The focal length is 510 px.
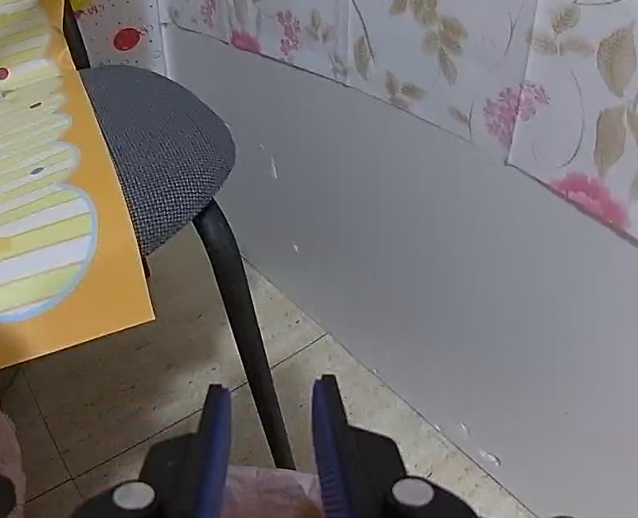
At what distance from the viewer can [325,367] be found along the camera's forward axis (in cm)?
76.3

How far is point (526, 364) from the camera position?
502 mm

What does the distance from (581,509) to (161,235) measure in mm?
558

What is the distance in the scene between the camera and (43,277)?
0.753ft

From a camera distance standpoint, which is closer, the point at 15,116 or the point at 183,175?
the point at 183,175

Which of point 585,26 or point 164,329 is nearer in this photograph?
point 585,26

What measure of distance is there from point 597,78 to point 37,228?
0.392 m

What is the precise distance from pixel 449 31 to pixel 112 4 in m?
0.602

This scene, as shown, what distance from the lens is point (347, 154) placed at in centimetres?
60.0

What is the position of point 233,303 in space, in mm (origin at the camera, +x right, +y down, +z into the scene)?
(-56, 30, 332)

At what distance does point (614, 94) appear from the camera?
1.060 feet

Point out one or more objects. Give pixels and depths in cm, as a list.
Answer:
- black chair leg (248, 346): 36.0 cm

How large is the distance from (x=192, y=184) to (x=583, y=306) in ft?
1.160

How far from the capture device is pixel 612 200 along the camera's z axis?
36.1cm

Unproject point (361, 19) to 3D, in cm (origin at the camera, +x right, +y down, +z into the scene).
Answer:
(4.9, -24.9, 48.9)

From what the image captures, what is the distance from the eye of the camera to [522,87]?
1.264ft

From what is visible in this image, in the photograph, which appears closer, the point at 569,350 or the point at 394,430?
the point at 569,350

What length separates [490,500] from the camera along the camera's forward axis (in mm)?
597
